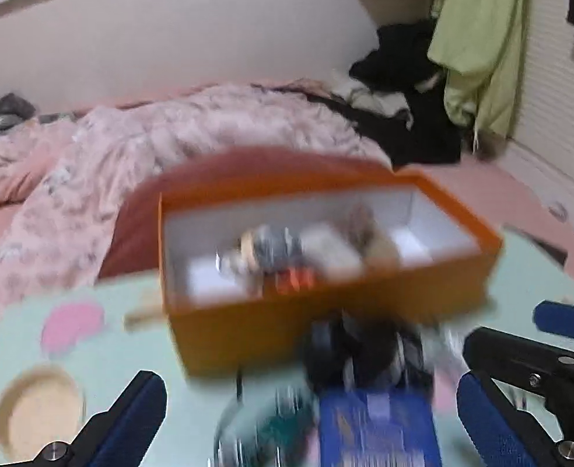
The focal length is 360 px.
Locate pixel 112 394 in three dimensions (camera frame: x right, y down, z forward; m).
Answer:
(-0.110, 0.097, 0.190)

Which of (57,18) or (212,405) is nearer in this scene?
(212,405)

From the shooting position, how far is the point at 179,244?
11.24 inches

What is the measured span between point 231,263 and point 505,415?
0.764ft

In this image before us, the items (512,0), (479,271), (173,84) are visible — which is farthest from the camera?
(173,84)

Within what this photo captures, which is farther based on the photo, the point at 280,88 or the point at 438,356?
the point at 280,88

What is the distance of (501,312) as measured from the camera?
0.843 feet

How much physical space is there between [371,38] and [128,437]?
1.48 m

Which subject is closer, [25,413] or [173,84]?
[25,413]

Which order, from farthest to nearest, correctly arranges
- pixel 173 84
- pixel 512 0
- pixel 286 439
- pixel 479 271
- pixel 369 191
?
1. pixel 173 84
2. pixel 512 0
3. pixel 369 191
4. pixel 479 271
5. pixel 286 439

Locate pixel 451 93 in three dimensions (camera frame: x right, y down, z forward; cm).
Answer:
(49.8, -44.6, 98.1)

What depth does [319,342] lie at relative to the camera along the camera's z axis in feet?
0.60

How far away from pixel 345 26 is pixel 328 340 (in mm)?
1355

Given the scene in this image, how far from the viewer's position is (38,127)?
94.2 centimetres

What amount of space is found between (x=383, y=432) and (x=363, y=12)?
1426 millimetres

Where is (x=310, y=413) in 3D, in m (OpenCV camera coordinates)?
(0.012, 0.095, 0.175)

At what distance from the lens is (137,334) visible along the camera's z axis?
23.2cm

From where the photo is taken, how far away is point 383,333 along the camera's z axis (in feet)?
0.62

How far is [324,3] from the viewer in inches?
45.42

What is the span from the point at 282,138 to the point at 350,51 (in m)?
0.97

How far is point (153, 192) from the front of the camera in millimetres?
337

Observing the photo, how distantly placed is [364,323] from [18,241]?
0.56 meters

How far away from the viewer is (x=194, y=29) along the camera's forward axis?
1135mm
